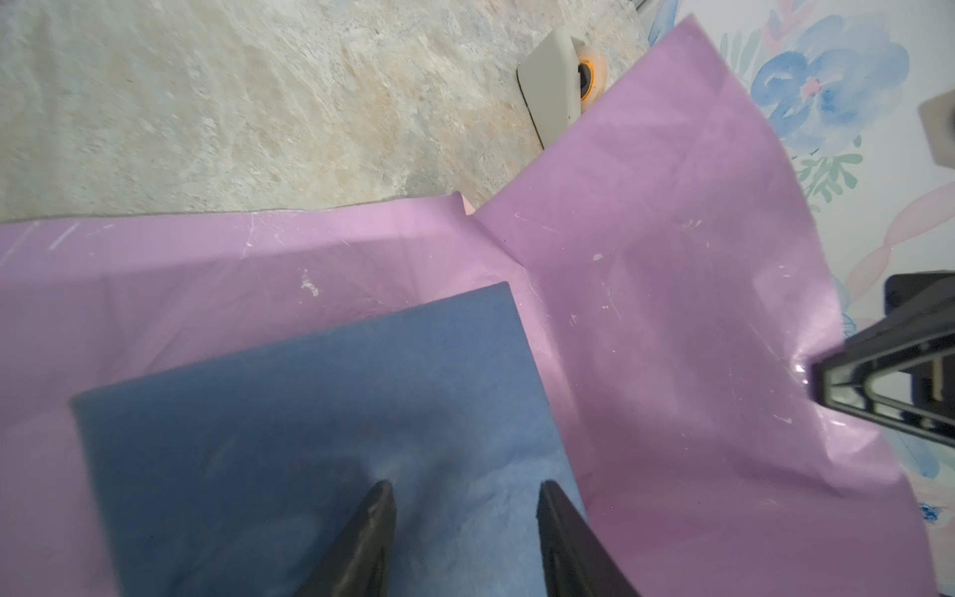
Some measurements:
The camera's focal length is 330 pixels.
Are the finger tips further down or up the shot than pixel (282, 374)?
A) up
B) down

B

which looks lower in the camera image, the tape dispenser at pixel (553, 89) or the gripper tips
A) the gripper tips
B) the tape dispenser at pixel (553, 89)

A

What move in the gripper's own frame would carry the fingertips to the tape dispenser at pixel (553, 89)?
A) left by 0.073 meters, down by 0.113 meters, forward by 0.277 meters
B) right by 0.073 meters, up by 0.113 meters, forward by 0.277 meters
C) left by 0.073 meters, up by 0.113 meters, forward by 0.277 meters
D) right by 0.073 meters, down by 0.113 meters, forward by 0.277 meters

B

